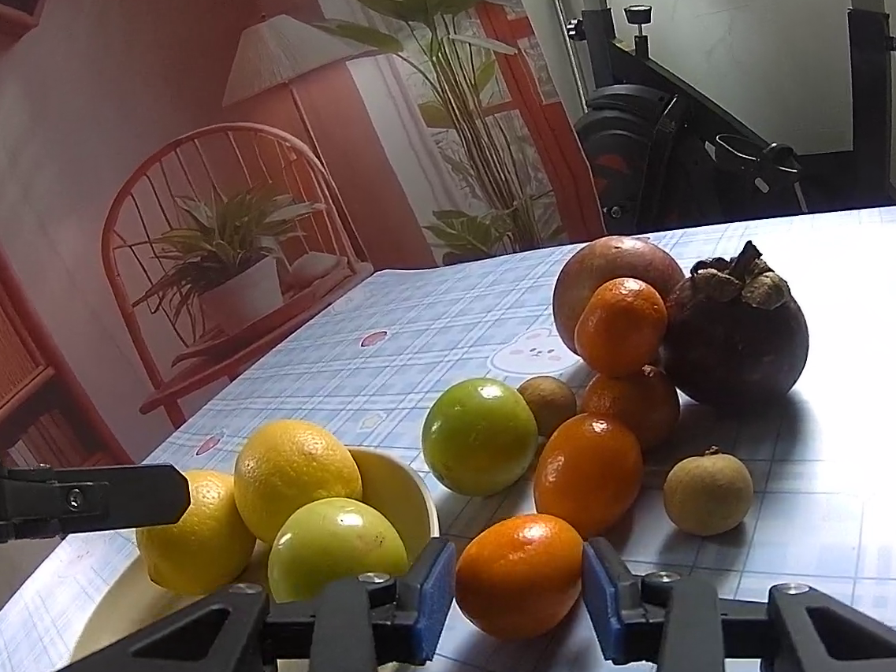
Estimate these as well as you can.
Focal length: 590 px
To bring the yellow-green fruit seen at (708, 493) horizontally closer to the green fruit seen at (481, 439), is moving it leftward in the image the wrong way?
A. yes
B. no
B
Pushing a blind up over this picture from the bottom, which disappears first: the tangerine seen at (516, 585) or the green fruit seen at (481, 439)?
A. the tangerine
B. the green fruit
A
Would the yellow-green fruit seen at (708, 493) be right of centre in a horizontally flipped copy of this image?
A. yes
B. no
B
